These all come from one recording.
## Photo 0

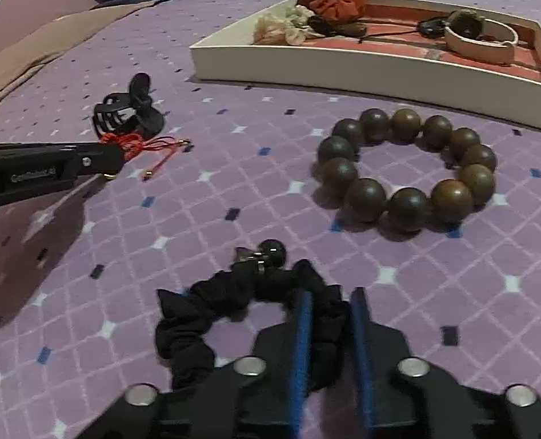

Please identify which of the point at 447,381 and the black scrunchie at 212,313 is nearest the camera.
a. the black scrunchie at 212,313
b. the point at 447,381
b.
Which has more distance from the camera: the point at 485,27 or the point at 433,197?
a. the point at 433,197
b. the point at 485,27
b.
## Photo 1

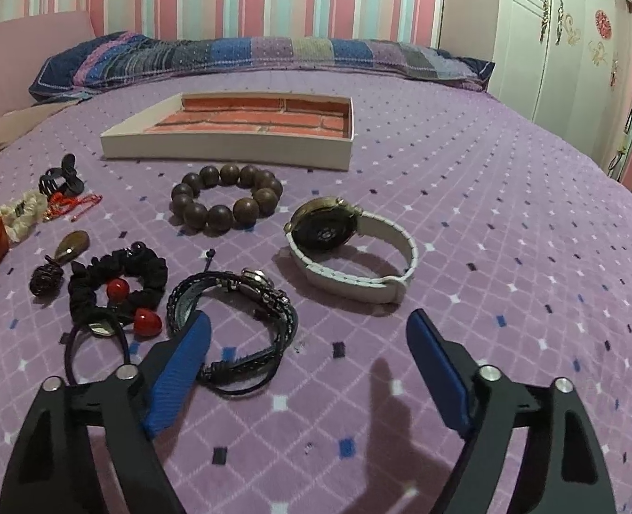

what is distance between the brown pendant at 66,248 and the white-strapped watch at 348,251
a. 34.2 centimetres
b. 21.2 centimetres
b.
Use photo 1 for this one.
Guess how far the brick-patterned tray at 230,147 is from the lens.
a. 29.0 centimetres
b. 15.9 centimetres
a.
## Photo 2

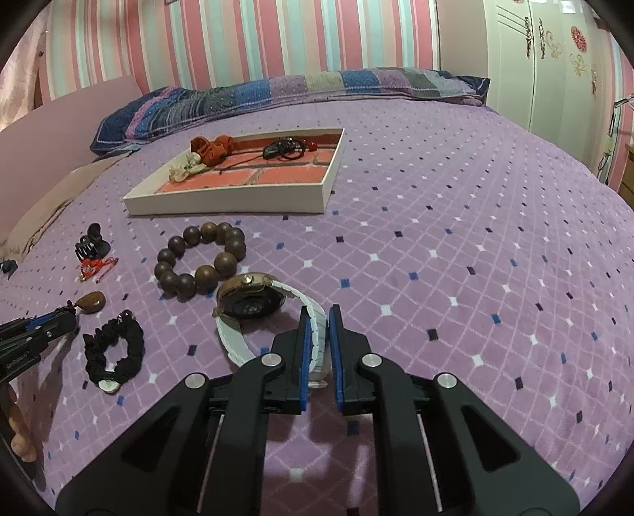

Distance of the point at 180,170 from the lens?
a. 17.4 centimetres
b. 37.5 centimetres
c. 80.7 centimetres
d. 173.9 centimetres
b.
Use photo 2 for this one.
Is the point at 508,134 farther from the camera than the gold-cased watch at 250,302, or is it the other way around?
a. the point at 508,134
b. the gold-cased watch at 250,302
a.
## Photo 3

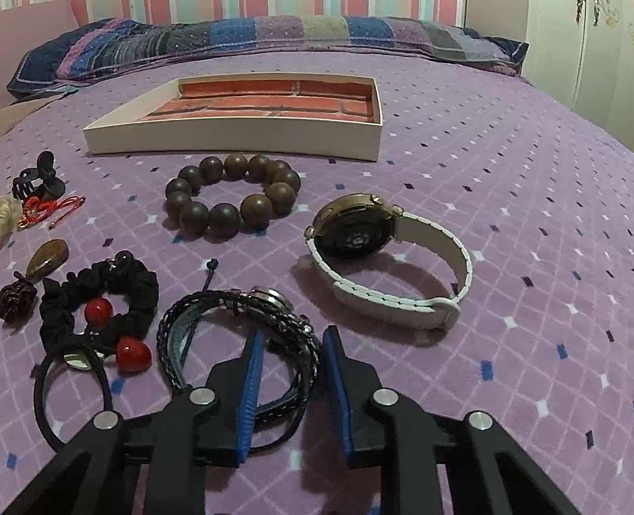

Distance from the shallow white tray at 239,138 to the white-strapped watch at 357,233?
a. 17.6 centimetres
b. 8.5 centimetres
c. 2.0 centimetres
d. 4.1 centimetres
a.
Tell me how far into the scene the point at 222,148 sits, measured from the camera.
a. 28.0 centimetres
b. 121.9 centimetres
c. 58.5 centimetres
a.
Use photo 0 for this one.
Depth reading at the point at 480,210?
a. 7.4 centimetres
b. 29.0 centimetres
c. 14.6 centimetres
c.
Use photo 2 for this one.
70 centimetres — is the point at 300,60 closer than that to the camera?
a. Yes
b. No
b.
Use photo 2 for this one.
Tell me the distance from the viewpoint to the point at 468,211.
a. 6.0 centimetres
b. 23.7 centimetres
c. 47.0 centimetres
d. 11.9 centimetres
b.
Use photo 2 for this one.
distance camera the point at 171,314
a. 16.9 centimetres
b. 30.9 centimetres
a.
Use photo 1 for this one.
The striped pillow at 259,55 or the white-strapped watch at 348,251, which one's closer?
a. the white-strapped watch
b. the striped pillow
a.
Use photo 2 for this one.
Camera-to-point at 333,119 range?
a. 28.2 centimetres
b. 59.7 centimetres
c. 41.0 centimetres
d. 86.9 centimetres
b.
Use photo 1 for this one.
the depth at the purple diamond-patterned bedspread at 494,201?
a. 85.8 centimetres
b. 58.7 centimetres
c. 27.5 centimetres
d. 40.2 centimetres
c.
